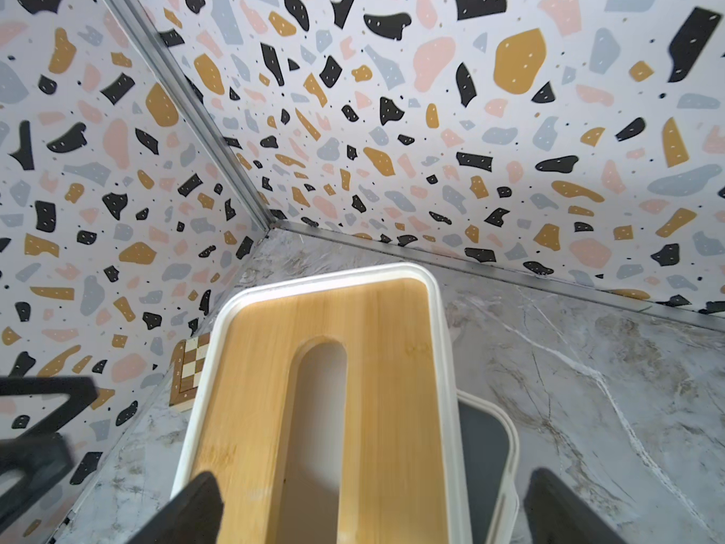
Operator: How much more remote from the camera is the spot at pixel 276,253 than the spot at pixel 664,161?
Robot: 43 centimeters
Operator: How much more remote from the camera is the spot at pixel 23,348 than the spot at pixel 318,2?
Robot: 12 centimeters
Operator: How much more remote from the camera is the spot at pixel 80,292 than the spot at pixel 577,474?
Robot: 19 centimeters
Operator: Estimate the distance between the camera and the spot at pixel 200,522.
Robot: 8 centimeters
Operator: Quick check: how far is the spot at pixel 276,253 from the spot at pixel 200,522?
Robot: 76 centimeters
